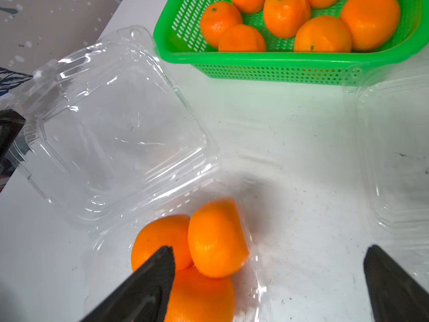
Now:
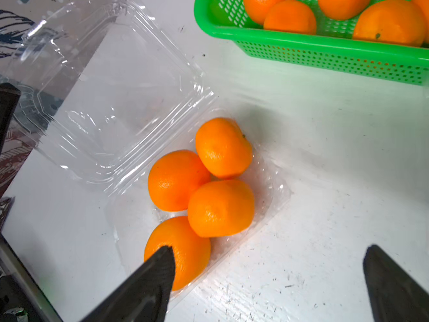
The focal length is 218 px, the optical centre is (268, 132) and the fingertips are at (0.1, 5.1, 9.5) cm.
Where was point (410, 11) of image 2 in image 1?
[334, 24]
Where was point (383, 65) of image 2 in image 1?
[319, 71]
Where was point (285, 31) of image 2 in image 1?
[237, 51]
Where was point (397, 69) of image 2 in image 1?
[332, 73]
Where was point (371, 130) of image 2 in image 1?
[320, 130]
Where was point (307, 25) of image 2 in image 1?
[256, 44]
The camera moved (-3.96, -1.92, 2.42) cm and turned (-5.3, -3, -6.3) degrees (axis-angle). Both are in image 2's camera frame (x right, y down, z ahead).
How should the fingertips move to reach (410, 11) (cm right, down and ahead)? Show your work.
In image 1: (334, 24)
Lens distortion: small
With the camera's turn undone = (334, 24) rotated by (5.3, 3, 6.3) degrees = (364, 5)
Disparity in x = 364 - 410 = -46 px
Pixels from centre = 364 - 268 = 96 px
Depth = (focal length * move right - pixels from centre * move ahead) / disparity = (218 * (-3.96) - 96 * 2.42) / (-46) = (-863.28 - 232.32) / (-46) = -1095.6 / (-46) = 23.8 cm
Right of the camera ~ 15.5 cm
Down from the camera ~ -12.4 cm
Offset = (right, down, depth) - fingertips = (15.5, -12.4, 23.8) - (0.1, 5.1, 9.5) = (15.4, -17.5, 14.3) cm
Between the fingers? no
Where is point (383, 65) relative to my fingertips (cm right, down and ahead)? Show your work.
In image 1: (319, 71)
Lens distortion: small
With the camera's turn undone = (319, 71) rotated by (5.3, 3, 6.3) degrees = (341, 55)
Disparity in x = 341 - 383 = -42 px
Pixels from centre = 341 - 268 = 73 px
Depth = (focal length * move right - pixels from centre * move ahead) / disparity = (218 * (-3.96) - 73 * 2.42) / (-42) = (-863.28 - 176.66) / (-42) = -1039.94 / (-42) = 24.8 cm
Right of the camera ~ 13.2 cm
Down from the camera ~ -7.2 cm
Offset = (right, down, depth) - fingertips = (13.2, -7.2, 24.8) - (0.1, 5.1, 9.5) = (13.1, -12.3, 15.3) cm
Between the fingers? no
